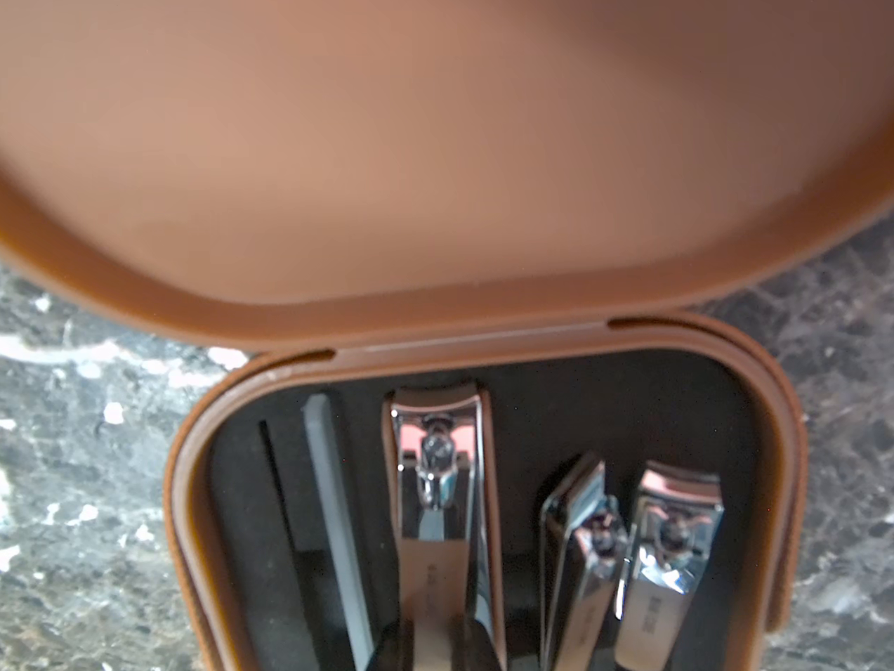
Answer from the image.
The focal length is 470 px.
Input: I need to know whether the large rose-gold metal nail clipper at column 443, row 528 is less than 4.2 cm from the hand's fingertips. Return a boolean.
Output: True
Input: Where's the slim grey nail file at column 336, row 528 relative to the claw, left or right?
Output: Left
